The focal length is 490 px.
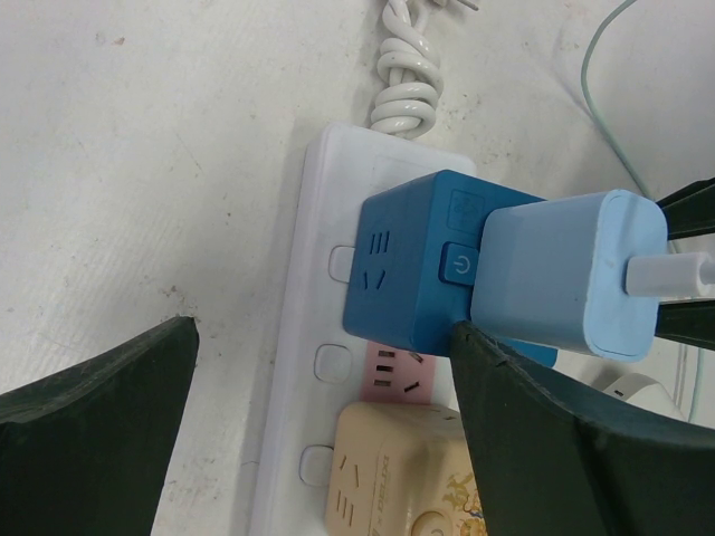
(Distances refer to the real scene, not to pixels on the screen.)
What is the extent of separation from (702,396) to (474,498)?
0.252 m

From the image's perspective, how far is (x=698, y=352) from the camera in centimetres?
32.0

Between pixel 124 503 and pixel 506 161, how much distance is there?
0.245m

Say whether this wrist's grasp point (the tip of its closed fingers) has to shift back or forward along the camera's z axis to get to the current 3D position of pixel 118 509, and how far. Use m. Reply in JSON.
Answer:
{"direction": "back", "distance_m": 0.052}

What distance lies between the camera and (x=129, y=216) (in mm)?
202

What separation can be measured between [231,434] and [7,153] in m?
0.149

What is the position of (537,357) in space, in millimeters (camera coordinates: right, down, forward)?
(61, 30, 165)

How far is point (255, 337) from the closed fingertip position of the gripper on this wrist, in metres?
0.079

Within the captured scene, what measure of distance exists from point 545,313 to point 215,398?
14.6 cm

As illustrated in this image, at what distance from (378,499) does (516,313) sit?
0.079 meters

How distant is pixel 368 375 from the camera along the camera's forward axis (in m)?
0.205

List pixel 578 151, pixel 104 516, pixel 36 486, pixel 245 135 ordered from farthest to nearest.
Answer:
1. pixel 578 151
2. pixel 245 135
3. pixel 104 516
4. pixel 36 486

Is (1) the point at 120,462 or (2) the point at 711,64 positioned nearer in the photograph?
(1) the point at 120,462

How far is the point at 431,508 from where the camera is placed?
0.148 m

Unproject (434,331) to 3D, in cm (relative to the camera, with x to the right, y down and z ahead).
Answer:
(2.4, 2.0, 15.2)

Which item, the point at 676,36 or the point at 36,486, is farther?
the point at 676,36

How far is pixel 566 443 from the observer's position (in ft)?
0.239

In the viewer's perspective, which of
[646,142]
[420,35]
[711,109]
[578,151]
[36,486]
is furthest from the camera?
[711,109]

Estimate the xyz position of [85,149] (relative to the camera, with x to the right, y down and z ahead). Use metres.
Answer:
(-0.114, -0.050, 0.196)

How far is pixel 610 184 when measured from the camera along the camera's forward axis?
300mm

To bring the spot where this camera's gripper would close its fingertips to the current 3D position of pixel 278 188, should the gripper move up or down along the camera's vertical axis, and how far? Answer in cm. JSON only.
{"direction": "up", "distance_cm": 5.6}

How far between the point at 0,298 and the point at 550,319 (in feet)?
0.653

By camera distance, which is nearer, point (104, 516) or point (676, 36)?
point (104, 516)

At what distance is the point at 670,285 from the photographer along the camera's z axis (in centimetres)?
12.3

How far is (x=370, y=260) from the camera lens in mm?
186

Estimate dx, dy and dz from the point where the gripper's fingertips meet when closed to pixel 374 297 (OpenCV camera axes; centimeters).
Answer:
(1.7, -0.8, 2.7)

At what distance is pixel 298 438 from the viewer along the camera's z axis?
0.637ft
